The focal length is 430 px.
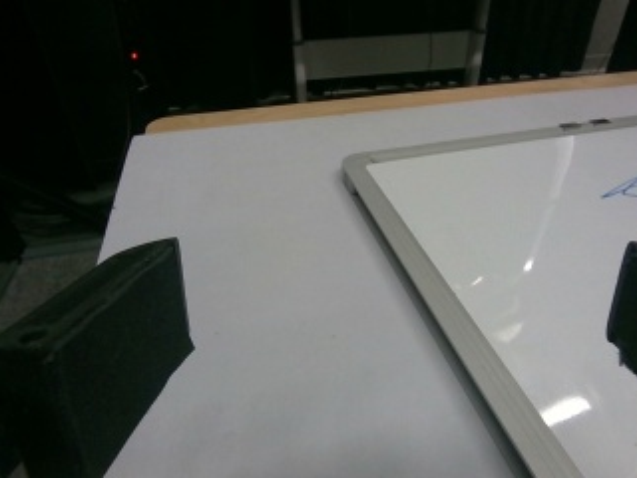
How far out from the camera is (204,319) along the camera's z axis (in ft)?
0.758

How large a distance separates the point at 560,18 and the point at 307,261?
2.349 metres

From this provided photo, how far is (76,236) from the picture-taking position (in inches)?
56.74

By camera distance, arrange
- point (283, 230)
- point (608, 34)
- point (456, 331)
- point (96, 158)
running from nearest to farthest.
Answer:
point (456, 331) < point (283, 230) < point (96, 158) < point (608, 34)

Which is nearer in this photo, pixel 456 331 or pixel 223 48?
pixel 456 331

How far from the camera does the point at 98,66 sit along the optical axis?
120.6 centimetres

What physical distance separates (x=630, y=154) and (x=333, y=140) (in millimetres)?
250

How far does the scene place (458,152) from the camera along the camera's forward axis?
0.344 meters

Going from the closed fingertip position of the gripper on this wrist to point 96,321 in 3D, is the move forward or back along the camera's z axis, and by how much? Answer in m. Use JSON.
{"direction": "back", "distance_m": 0.049}

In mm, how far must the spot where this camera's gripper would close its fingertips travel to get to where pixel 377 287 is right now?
131

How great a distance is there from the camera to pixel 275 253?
0.889ft

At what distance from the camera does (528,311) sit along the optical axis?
209mm

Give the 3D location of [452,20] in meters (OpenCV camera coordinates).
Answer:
(0.559, -0.906, 1.745)

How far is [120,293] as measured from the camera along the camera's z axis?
2.68 inches

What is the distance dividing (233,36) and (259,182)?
1658 mm

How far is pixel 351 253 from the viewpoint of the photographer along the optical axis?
0.266 m

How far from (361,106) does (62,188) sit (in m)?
1.370

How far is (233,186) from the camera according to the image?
1.117 feet

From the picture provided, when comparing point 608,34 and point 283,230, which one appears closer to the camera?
point 283,230

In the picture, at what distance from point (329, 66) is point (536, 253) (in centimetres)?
170.2

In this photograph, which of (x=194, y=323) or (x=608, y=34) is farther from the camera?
(x=608, y=34)

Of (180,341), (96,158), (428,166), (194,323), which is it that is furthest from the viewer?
(96,158)

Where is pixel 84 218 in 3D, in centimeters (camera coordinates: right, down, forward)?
(-70.5, -6.3, 137.2)

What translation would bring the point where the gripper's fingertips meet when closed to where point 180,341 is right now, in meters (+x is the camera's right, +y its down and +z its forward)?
(-0.046, 0.012, -0.028)

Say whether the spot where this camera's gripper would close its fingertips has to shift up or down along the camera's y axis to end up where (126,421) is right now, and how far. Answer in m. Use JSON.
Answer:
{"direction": "down", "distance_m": 0.020}

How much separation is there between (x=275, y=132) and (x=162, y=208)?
14.4 cm

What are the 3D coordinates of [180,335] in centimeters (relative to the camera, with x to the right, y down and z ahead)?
(-2.6, 1.8, 8.4)
